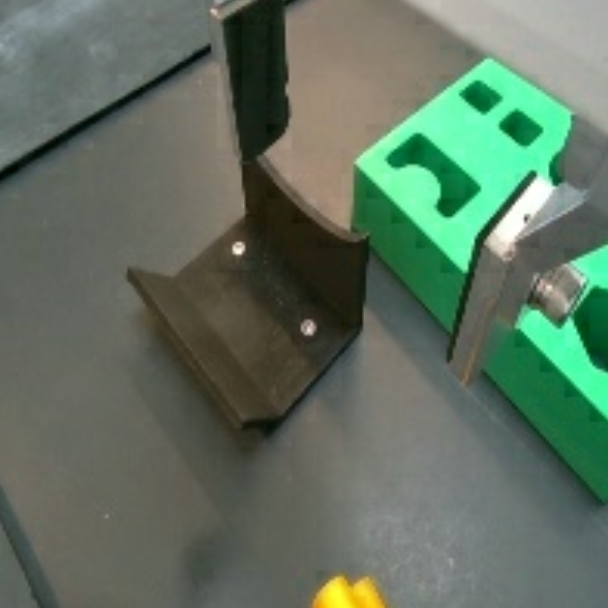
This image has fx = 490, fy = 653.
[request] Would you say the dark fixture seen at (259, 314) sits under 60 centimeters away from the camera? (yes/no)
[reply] yes
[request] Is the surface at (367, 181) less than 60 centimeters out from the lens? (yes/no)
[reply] yes
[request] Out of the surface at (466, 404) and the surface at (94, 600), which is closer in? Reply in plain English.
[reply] Comparing how far the surface at (466, 404) and the surface at (94, 600) are from the camera, the nearer is the surface at (94, 600).
